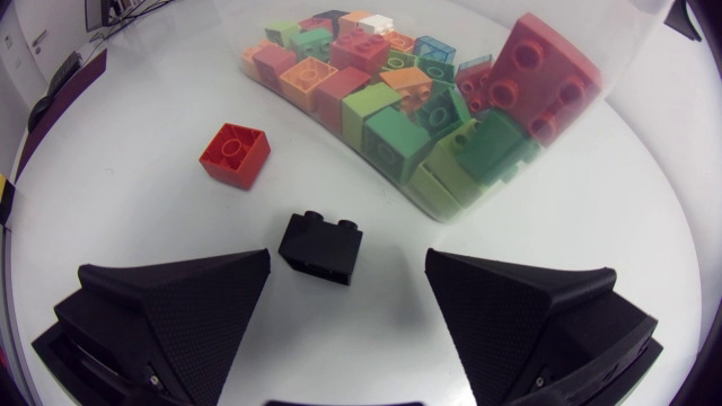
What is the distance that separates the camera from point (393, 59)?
8.3 centimetres

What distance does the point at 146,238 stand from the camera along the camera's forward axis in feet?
0.424

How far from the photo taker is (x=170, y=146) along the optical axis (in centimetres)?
16.8

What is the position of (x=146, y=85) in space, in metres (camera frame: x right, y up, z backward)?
(-0.250, 0.128, -0.219)

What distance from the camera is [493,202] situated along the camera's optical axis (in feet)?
0.486

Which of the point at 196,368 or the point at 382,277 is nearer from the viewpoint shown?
the point at 196,368

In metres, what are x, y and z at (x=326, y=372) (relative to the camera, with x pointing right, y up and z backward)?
(-0.012, -0.088, -0.100)

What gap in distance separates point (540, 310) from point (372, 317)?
0.295ft

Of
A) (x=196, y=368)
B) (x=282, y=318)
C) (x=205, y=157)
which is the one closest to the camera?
(x=196, y=368)

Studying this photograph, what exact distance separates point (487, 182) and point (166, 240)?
17.9cm

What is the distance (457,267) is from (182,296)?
81mm

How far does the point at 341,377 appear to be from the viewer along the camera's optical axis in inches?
3.91

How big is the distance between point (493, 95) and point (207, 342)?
10.8 centimetres

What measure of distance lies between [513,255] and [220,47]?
35.0 cm

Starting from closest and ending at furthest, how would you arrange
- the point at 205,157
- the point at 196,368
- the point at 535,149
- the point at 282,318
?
1. the point at 196,368
2. the point at 535,149
3. the point at 282,318
4. the point at 205,157

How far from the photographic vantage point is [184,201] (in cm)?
14.4

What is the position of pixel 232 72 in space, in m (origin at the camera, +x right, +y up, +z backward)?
(-0.115, 0.115, -0.214)

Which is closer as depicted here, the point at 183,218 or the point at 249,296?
the point at 249,296

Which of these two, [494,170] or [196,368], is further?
[494,170]

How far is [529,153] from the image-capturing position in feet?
0.232

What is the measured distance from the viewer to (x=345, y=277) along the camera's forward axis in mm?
107

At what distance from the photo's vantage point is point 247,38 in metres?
0.153

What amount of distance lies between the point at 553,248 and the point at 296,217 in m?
0.165
